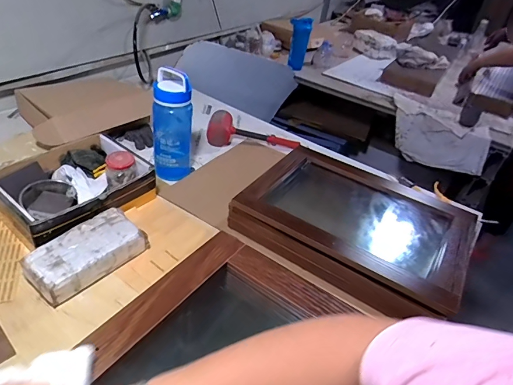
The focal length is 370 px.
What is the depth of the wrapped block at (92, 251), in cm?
72.7
